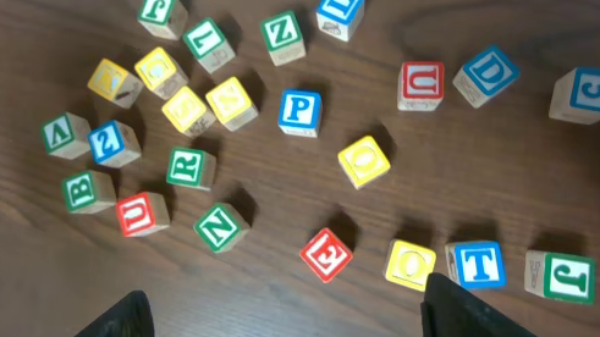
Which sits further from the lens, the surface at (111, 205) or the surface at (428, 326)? the surface at (111, 205)
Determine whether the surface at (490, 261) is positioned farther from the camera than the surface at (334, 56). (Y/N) N
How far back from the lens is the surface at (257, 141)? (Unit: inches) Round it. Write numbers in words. fourteen inches
